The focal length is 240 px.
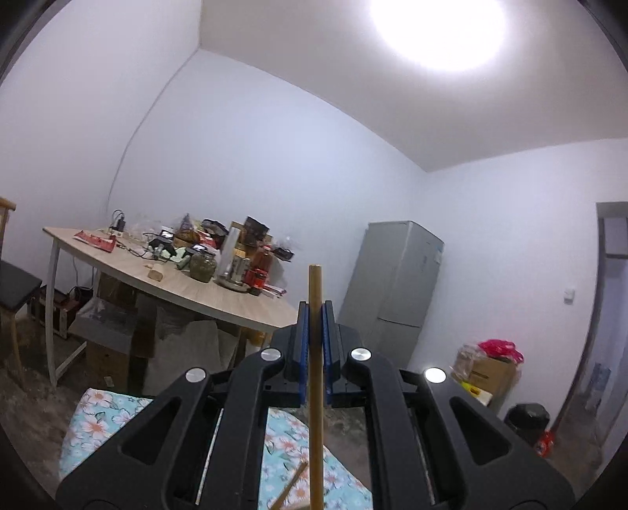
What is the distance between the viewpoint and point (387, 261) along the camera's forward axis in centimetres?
212.0

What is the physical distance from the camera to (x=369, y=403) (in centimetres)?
6.2

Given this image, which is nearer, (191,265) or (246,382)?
(246,382)

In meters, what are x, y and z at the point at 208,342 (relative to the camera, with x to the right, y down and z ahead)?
(-0.624, 0.543, 1.236)

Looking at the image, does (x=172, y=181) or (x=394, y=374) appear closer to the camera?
(x=394, y=374)

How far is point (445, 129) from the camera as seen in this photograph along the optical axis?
2183mm

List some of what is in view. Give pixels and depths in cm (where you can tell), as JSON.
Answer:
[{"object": "cluttered wooden table", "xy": [220, 300]}, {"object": "grey fridge", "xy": [393, 283], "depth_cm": 196.4}, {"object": "wooden chopstick", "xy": [315, 392], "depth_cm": 10.1}]

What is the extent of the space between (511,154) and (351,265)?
226.4 centimetres

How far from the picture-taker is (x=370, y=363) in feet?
0.248

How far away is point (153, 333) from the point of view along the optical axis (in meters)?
1.048

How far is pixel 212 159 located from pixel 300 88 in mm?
1344

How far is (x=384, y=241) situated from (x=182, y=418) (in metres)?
2.322

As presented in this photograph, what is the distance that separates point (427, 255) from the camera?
212.0 cm

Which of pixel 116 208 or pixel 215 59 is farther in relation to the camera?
pixel 215 59

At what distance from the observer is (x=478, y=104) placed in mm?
1652

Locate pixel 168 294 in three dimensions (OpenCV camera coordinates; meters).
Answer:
(-0.483, 0.150, 0.679)

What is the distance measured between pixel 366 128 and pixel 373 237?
1.386 m

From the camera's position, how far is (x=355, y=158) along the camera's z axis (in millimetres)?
2559
